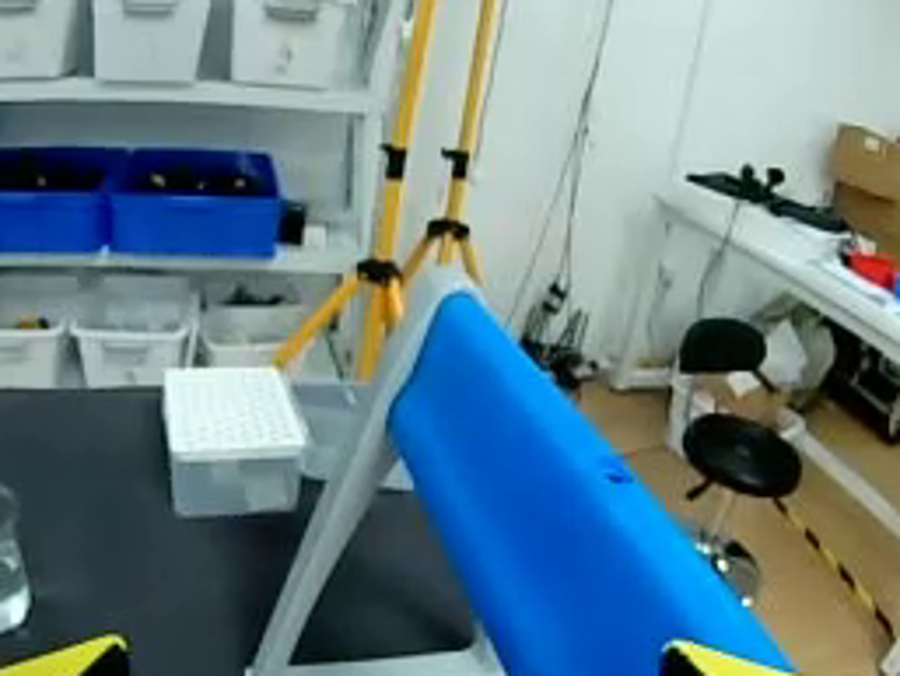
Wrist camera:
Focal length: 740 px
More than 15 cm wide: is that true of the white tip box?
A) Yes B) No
B)
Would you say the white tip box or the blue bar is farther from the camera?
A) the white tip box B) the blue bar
A)
